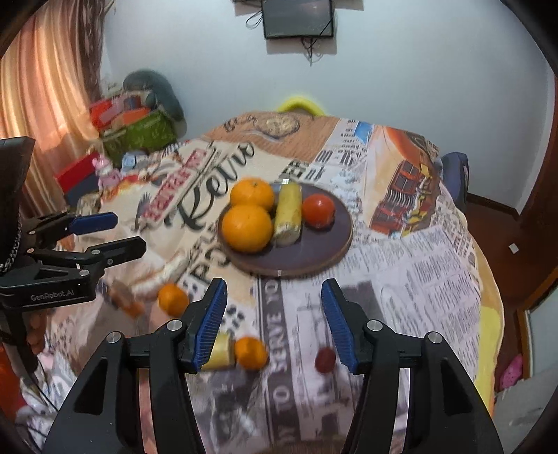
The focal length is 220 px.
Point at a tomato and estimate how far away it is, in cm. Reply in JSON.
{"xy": [318, 210], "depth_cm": 28.4}
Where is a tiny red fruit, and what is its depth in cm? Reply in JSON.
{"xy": [325, 360], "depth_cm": 17.9}
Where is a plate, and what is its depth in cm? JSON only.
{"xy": [324, 251], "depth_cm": 26.8}
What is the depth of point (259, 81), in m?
1.121
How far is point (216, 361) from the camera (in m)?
0.170
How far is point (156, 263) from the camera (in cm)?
28.5
